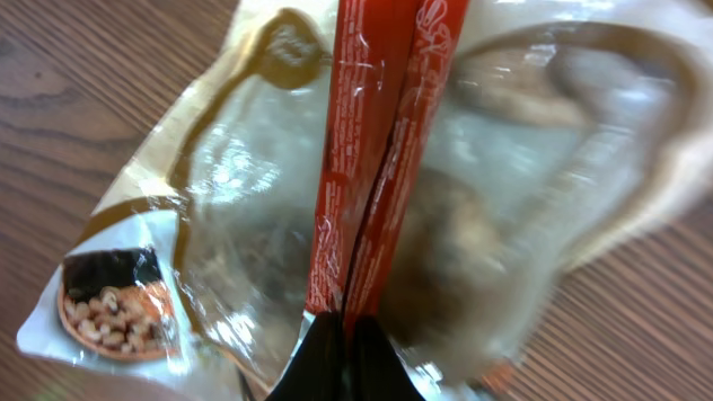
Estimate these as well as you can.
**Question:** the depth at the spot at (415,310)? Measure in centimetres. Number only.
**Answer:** 12.0

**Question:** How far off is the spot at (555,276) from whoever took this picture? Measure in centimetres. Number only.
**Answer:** 11.7

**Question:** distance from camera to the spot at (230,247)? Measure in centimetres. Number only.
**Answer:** 12.3

